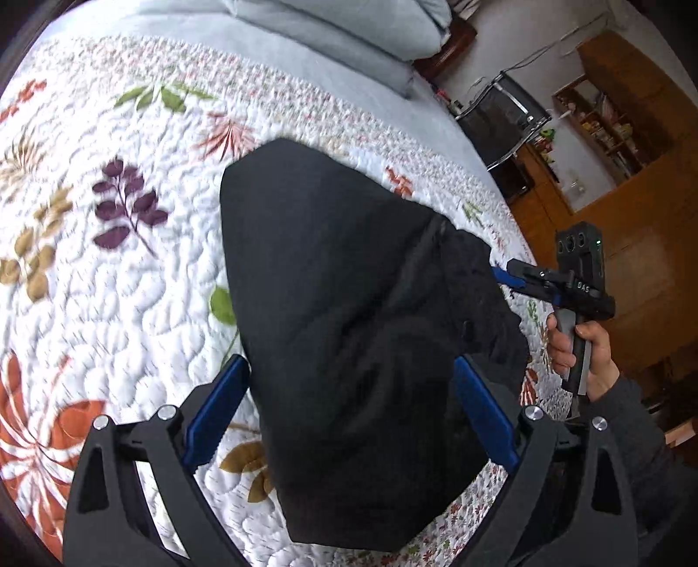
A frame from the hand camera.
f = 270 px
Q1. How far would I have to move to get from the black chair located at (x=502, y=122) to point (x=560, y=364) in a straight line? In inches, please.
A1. 56.1

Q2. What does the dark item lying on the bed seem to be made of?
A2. It seems to be made of soft black fabric.

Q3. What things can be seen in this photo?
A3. There is a bed with a floral quilt, a folded black cloth item, pillows or bedding, a black chair, wooden furniture, and a hand holding a gripper with blue tips.

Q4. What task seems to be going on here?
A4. Folding or handling a piece of clothing

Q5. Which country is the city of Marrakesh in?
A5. Morocco

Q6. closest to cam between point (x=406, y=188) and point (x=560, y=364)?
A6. point (x=560, y=364)

